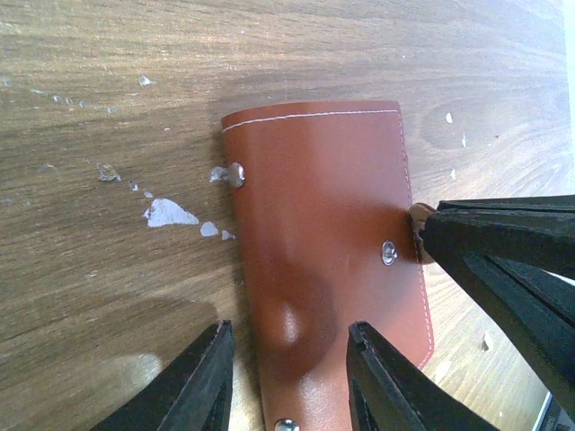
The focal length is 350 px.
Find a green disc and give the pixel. I can't find the green disc in this picture.
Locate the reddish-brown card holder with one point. (322, 224)
